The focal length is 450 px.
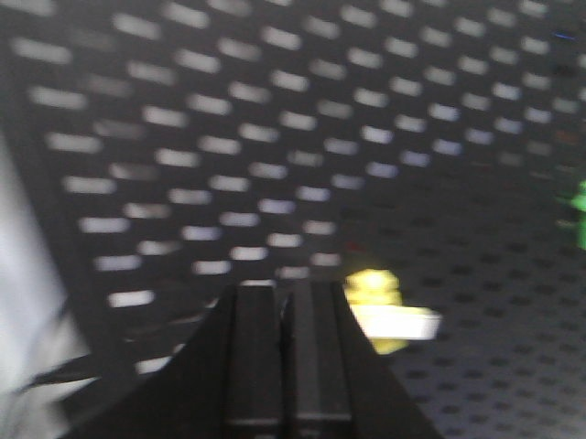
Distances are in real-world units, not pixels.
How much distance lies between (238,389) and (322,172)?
0.400 feet

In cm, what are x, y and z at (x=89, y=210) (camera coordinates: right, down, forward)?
(-7.1, 0.4, 16.7)

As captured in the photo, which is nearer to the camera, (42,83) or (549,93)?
(42,83)

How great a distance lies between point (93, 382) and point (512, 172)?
205 mm

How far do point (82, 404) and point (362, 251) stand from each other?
0.13m

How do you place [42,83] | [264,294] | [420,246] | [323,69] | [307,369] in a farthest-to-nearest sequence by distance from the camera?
[420,246], [323,69], [42,83], [264,294], [307,369]

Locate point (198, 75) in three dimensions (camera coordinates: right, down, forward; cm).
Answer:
(-3.1, -4.6, 16.5)

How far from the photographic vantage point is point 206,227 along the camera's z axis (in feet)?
0.59

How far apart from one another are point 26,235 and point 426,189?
0.16 meters

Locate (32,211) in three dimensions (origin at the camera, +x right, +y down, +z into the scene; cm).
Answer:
(-8.9, 0.4, 16.2)

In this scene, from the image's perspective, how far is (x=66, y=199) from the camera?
0.16m

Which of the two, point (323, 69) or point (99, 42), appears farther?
point (323, 69)

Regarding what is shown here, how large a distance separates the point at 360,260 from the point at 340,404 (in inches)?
5.27

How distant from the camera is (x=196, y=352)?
3.21 inches

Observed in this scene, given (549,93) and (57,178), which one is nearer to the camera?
(57,178)

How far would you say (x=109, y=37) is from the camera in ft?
0.51

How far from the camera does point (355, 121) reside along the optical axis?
0.608 ft

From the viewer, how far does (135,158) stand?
0.17 metres

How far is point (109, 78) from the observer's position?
0.519 feet

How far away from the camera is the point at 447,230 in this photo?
8.34 inches

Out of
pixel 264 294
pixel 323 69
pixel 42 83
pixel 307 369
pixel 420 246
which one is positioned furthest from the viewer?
pixel 420 246

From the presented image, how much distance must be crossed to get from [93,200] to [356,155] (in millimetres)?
104

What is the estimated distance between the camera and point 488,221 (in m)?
0.22
